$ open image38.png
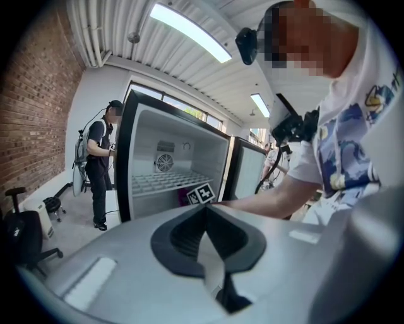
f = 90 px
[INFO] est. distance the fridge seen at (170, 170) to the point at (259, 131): 454.2 cm.
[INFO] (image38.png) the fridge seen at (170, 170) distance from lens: 42.8 cm.
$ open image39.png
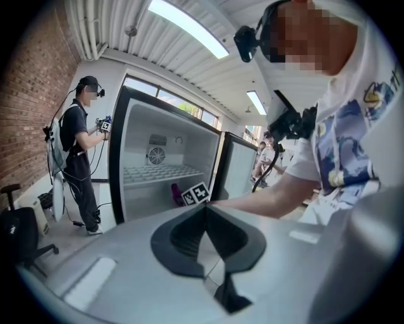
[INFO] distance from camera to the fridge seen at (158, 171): 34.2 cm.
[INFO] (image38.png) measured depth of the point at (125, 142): 13.3 cm.
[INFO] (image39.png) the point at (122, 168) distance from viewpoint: 15.5 cm.
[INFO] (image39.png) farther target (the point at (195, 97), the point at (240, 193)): The point at (195, 97).
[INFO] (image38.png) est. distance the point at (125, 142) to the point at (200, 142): 36.9 cm.
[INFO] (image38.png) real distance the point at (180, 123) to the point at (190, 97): 278.9 cm.
